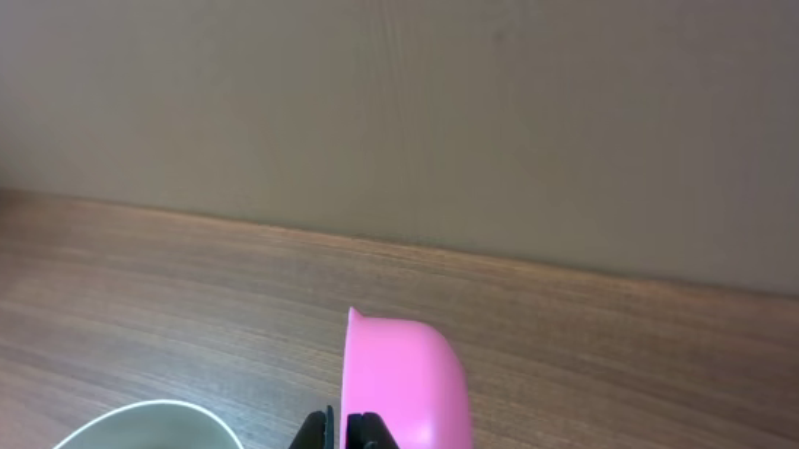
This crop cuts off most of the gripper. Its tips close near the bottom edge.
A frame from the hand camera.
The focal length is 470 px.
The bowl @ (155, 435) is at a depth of 309 mm.
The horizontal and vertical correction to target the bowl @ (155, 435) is 127 mm to the left and 161 mm down.
